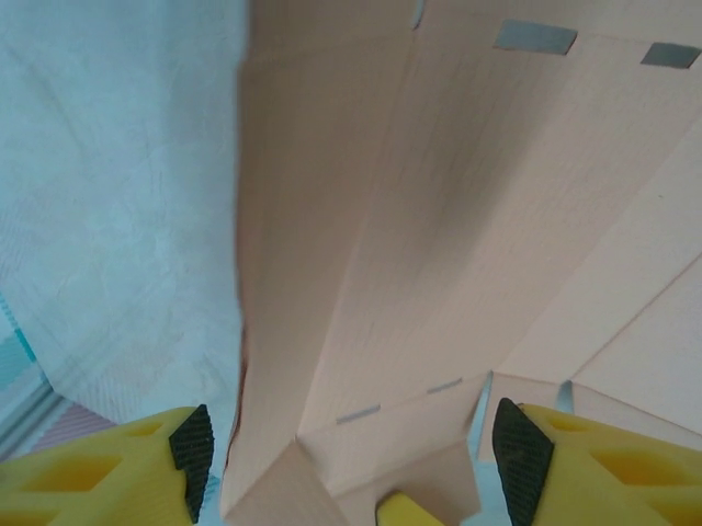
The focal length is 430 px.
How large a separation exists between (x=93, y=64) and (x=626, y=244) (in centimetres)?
24.5

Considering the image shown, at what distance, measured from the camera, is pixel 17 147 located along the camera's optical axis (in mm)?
266

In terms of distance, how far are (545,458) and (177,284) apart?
278 millimetres

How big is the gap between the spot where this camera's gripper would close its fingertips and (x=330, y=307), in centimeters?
6.0

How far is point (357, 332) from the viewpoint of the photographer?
0.159 m

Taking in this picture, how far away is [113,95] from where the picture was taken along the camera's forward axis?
0.689ft

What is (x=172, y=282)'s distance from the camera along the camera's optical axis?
30.2 cm

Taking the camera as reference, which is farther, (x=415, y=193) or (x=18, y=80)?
(x=18, y=80)

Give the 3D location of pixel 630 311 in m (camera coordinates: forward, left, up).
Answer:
(0.182, -0.121, -0.020)

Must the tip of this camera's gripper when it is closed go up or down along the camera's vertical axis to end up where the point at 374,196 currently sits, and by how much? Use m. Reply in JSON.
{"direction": "up", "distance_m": 0.056}

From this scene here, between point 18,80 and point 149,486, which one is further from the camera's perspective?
point 18,80

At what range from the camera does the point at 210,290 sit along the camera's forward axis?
293 mm

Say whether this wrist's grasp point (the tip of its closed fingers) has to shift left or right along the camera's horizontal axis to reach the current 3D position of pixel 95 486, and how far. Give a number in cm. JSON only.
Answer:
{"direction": "left", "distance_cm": 4.0}

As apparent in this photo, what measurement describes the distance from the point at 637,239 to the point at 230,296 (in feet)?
0.747

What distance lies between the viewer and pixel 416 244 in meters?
0.152

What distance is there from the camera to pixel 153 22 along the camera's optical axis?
6.94 inches

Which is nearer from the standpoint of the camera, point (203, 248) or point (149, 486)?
point (149, 486)

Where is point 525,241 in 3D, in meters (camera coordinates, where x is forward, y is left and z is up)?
(0.173, -0.072, 0.009)

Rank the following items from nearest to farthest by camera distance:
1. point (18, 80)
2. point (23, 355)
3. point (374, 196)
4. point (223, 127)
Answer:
point (374, 196) < point (223, 127) < point (18, 80) < point (23, 355)

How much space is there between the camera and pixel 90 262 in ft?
1.076

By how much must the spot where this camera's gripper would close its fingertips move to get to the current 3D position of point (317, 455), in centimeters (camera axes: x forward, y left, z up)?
(8.0, 1.3, -4.2)

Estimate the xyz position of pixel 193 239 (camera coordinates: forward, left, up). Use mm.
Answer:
(262, 93, 15)

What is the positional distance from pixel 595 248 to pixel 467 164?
6.6 cm

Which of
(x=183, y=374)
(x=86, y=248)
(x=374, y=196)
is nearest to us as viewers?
(x=374, y=196)

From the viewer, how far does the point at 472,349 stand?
0.637 feet

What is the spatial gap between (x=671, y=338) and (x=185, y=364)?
0.354 metres

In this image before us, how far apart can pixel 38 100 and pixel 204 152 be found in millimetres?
104
